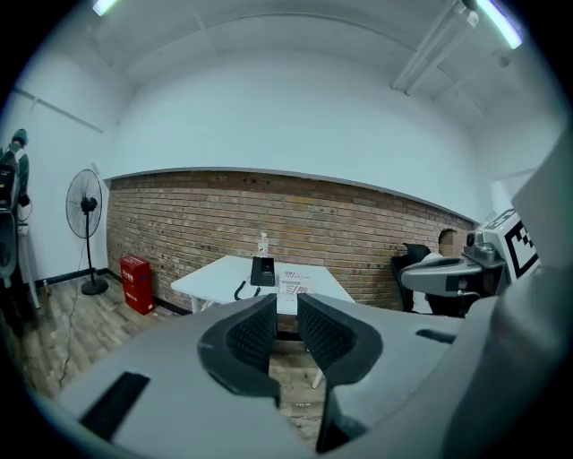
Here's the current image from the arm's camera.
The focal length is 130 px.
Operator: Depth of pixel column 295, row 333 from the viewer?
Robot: 105cm.
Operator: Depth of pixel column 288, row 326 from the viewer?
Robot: 105cm.
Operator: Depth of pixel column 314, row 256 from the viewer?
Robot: 105cm.
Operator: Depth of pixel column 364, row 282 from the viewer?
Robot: 105cm.
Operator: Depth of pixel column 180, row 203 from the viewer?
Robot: 106cm.
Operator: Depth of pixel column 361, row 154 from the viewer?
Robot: 89cm.
